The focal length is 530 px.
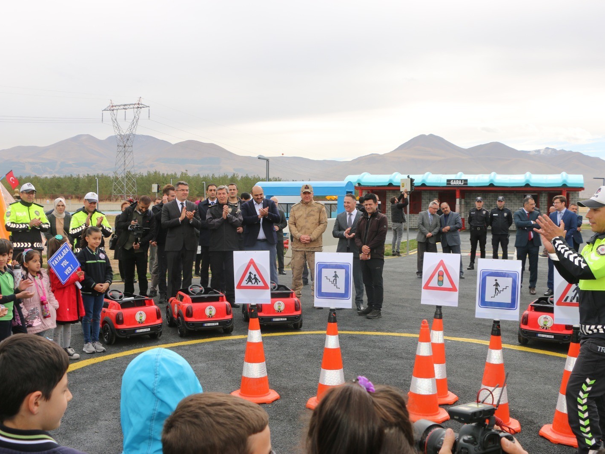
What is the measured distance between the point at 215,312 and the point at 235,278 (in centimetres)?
124

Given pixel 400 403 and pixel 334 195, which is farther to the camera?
pixel 334 195

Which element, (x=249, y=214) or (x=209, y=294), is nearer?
(x=209, y=294)

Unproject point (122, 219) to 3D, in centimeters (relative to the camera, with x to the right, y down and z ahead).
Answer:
(-367, -16, 1084)

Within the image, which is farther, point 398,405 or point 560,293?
point 560,293

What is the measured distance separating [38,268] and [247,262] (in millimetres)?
2646

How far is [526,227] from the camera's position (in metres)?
12.9

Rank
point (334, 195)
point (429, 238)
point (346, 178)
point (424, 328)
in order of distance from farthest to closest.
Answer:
point (346, 178), point (334, 195), point (429, 238), point (424, 328)

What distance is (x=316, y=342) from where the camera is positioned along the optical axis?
8.20 m

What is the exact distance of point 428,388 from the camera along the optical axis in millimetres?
5338

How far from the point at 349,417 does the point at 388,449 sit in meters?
0.18

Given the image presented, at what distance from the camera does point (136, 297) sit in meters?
8.48

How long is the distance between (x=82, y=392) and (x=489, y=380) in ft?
14.6

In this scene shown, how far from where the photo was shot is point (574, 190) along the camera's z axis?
3670cm

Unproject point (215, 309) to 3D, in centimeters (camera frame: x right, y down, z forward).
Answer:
(-137, 130, 838)

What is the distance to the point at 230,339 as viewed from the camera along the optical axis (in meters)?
8.34

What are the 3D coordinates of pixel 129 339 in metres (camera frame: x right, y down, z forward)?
(-2.72, 1.76, 8.37)

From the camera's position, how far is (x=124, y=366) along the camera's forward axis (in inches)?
274

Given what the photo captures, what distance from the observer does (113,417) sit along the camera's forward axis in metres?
5.36

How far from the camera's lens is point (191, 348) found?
25.7 ft

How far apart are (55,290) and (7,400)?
18.1ft

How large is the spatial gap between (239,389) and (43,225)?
19.9 ft

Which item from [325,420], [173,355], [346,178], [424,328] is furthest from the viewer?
[346,178]
